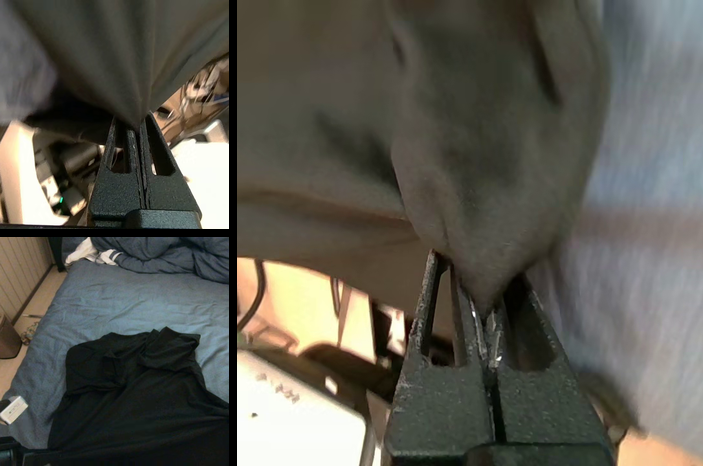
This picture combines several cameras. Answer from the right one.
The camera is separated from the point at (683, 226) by 13.4 centimeters.
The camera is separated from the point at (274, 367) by 38.0 centimeters.
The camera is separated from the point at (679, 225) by 13.5 centimeters.
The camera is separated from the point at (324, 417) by 36.2 centimeters.
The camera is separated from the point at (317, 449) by 34.1 centimeters.
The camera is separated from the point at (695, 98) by 11.8 centimeters.
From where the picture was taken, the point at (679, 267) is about 14.3 centimeters away.
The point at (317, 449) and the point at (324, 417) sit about 2.8 centimeters from each other.
